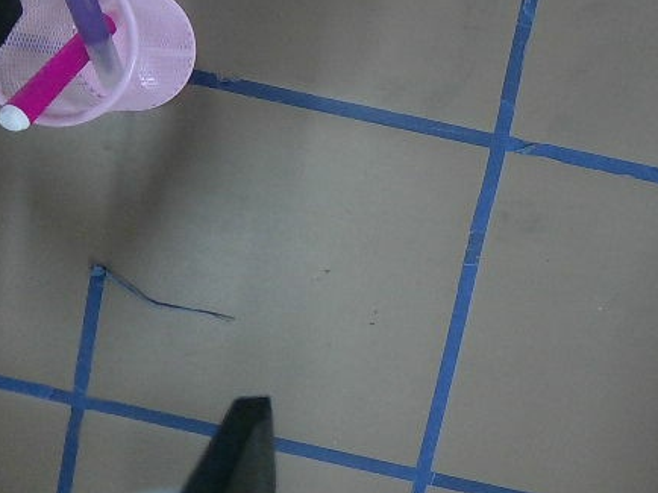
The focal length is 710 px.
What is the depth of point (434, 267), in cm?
47.2
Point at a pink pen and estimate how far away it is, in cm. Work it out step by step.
Location: (65, 64)
Edges: (4, 127), (83, 48)
Span in pixels = √((83 - 4)² + (127 - 48)²) = 112 px
Physical span ≈ 5.7 cm
Depth = focal length · physical span / span in pixels = 710 · 5.7 / 112 = 36.1 cm
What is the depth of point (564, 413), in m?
0.481
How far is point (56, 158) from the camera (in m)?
0.472
